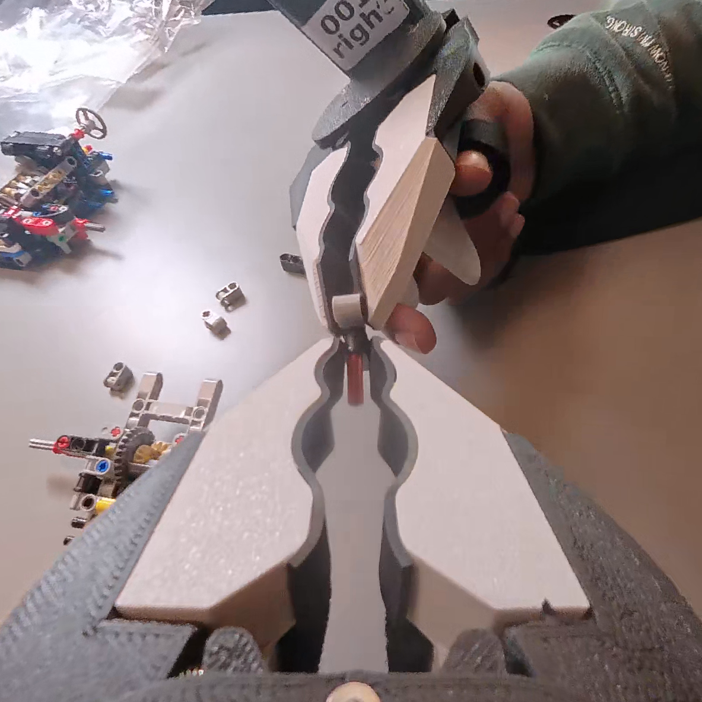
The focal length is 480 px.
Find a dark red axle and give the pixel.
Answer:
[353, 382]

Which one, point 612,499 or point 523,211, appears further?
point 523,211

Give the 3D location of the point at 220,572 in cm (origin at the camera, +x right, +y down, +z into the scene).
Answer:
(-1.9, 3.2, 6.7)

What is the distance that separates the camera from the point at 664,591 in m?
0.063

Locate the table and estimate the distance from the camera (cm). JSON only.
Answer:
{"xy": [558, 434], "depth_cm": 21.9}

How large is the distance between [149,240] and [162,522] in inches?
12.32

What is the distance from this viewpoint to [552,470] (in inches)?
3.35

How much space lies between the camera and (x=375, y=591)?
0.186 meters

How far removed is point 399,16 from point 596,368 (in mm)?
187

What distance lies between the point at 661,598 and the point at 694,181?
31.1 cm

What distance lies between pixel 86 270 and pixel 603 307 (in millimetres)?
328

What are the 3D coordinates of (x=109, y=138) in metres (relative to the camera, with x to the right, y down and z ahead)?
(-0.214, -0.186, 0.447)

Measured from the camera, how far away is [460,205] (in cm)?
19.9

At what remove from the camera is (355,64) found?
24.1cm

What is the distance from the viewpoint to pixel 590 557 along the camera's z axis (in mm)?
68

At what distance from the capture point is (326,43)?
23.0 cm

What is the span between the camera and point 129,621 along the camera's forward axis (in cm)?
6.1
